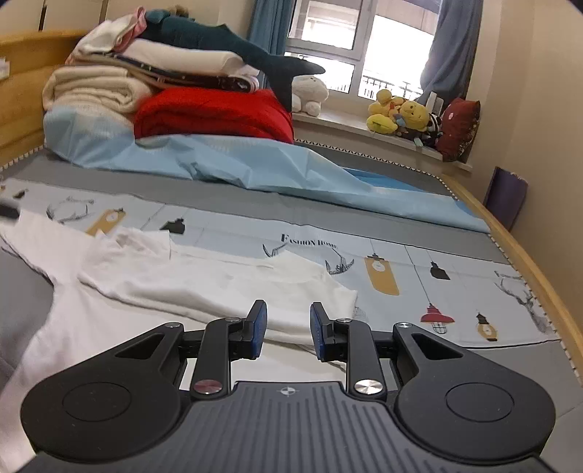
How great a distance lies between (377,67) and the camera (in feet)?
5.549

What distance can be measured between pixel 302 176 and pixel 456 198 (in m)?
0.782

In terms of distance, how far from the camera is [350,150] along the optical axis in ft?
4.134

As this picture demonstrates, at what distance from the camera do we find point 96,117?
690mm

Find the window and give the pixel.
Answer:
(346,47)

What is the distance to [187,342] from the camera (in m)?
0.084

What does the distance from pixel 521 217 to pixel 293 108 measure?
124.9cm

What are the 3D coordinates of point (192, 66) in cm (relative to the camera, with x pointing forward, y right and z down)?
(74.1, -32.6, -60.7)

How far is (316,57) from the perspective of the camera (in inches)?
67.15

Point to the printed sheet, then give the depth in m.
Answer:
[400, 254], 0.593 m

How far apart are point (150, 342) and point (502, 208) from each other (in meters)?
1.404

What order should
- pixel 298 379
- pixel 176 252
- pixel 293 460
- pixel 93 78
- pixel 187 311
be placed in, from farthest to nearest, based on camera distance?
pixel 93 78
pixel 176 252
pixel 187 311
pixel 298 379
pixel 293 460

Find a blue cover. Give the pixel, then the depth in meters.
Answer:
(218, 163), 0.742 meters

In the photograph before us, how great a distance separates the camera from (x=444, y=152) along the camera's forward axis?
3.912 ft

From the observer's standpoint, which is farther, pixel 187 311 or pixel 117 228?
pixel 117 228

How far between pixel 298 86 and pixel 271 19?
751 millimetres

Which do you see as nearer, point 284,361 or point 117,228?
point 284,361

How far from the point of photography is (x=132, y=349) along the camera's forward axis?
71mm

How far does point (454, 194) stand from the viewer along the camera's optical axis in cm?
108.6

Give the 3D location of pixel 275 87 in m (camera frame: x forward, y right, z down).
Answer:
(0.885, -0.048, -0.577)
